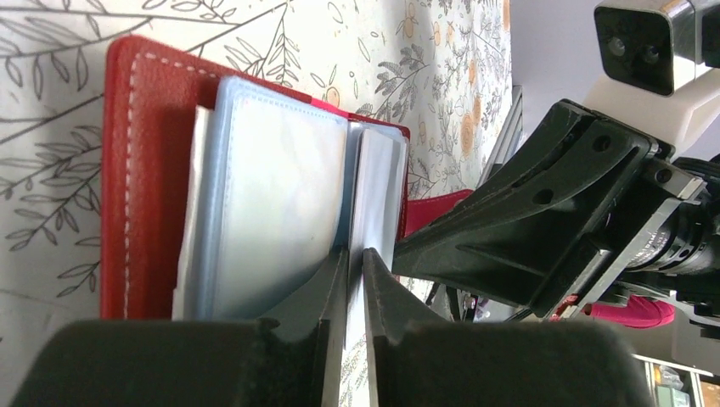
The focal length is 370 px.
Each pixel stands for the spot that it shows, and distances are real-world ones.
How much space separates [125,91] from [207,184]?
24 millimetres

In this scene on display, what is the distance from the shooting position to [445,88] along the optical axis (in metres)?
0.268

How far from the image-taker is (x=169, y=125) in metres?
0.080

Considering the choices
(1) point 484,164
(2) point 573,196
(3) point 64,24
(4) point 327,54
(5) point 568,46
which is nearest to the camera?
(3) point 64,24

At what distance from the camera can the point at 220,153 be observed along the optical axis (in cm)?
8.2

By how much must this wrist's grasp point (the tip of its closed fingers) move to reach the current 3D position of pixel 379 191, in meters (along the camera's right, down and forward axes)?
(0.010, -0.026, 0.005)

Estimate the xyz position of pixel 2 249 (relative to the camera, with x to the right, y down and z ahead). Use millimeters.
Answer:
(-65, 8, 66)

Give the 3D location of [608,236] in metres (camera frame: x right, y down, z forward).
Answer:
(0.120, 0.014, 0.176)

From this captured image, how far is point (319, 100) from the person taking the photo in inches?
5.43

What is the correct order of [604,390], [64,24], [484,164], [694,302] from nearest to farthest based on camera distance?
1. [604,390]
2. [64,24]
3. [694,302]
4. [484,164]

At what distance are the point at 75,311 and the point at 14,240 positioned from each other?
0.062 feet

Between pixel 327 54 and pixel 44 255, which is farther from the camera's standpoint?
pixel 327 54

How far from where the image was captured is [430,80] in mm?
240

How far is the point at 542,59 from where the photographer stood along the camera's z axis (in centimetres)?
53.7

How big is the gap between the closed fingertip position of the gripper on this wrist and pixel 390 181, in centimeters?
3.7

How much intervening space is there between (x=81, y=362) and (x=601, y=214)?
192 mm

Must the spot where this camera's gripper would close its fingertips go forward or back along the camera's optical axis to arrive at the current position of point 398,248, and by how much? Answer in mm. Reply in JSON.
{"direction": "forward", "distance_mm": 35}

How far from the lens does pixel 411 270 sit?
0.185 metres

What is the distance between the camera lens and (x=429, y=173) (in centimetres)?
25.2

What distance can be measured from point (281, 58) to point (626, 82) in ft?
0.542

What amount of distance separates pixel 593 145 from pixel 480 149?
21.6 cm

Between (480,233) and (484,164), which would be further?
(484,164)

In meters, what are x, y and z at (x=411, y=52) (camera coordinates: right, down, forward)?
(0.029, -0.090, 0.212)

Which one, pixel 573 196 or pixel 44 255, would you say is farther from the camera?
pixel 573 196

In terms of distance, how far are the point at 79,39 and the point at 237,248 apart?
0.179 ft

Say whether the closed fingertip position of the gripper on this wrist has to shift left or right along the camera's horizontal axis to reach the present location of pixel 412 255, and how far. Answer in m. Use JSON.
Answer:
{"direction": "right", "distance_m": 0.027}

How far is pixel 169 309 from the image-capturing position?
0.277 feet
